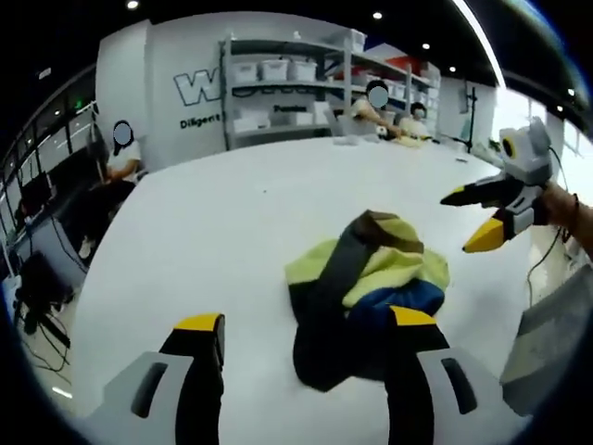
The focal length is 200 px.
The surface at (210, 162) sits 77.5 cm from the camera.
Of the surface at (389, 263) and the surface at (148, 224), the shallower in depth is the surface at (389, 263).
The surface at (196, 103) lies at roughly 188.5 cm from the camera.
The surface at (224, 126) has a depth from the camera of 222.5 cm.
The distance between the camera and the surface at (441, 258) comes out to 23.0 cm.
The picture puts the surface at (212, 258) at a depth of 29.1 cm.
